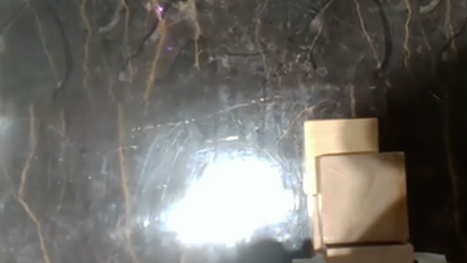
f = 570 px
To fit around the small tan cube located at [363, 214], the fingers should spread 0.030 m.
